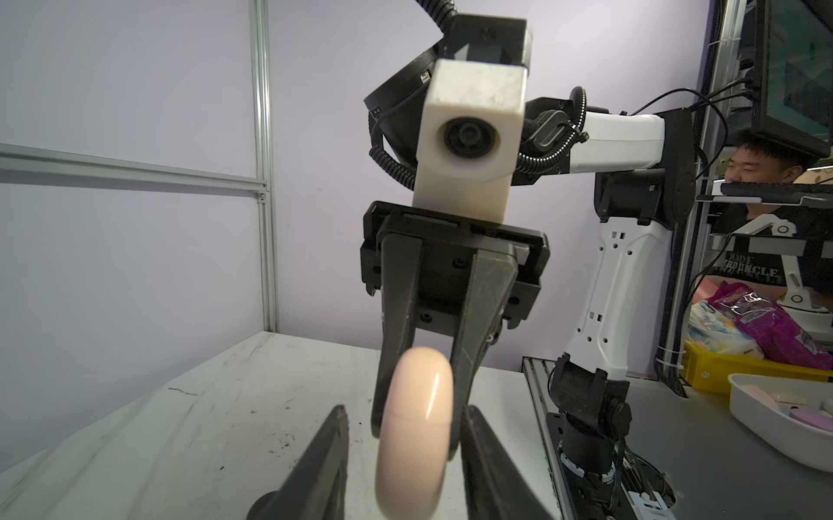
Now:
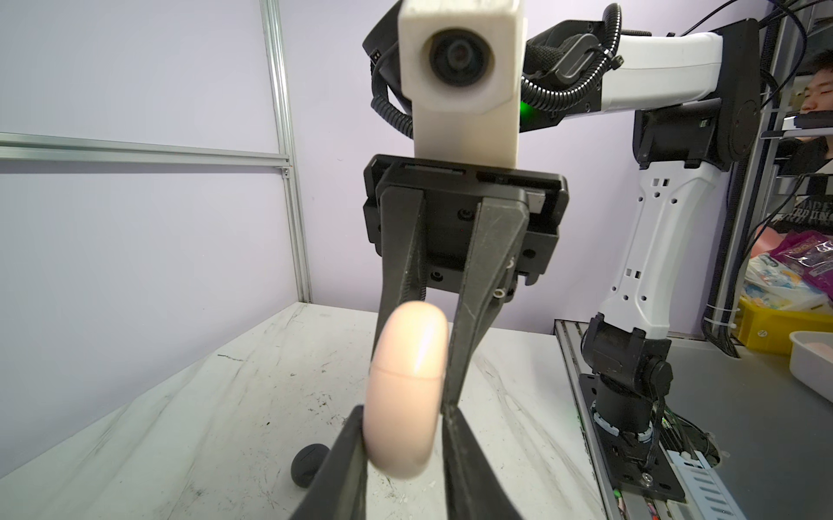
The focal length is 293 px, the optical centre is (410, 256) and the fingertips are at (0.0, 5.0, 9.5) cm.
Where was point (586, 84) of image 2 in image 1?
[558, 153]
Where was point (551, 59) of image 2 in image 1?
[529, 129]
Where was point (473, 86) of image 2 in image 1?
[478, 159]
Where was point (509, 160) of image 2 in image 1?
[499, 216]
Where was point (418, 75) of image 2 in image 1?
[432, 147]
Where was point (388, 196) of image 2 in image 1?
[389, 243]
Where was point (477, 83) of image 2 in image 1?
[482, 158]
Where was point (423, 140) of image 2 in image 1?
[424, 193]
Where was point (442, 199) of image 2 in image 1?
[439, 248]
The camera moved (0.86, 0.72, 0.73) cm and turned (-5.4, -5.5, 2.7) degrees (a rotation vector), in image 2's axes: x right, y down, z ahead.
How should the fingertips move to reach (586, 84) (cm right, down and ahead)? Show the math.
Match in image 1: (558, 153)
Lens distortion: small, but non-square pixels can throw off triangulation
Estimated depth ≈ 19.8 cm
Right of the camera ≈ 12.0 cm
Down from the camera ≈ -10.9 cm
From the fingertips = (right, down, depth) − fingertips = (12.0, -10.9, 19.8) − (0.0, 5.0, 9.5) = (12.0, -15.9, 10.3) cm
If I closed now, would that point be between the fingertips? no
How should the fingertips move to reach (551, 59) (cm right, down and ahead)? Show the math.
Match in image 1: (529, 129)
Lens distortion: small, but non-square pixels can throw off triangulation
Estimated depth ≈ 19.6 cm
Right of the camera ≈ 9.5 cm
Down from the camera ≈ -12.4 cm
From the fingertips = (right, down, depth) − fingertips = (9.5, -12.4, 19.6) − (0.0, 5.0, 9.5) = (9.5, -17.4, 10.1) cm
If I closed now, would that point be between the fingertips? no
